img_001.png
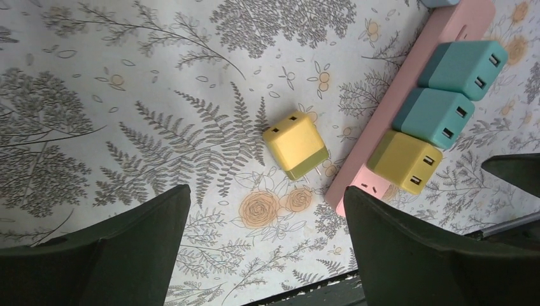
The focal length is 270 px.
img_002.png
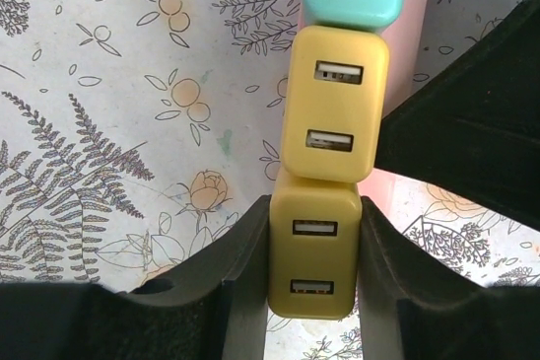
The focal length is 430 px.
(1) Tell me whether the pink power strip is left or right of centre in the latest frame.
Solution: right
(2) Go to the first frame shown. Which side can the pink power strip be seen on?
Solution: right
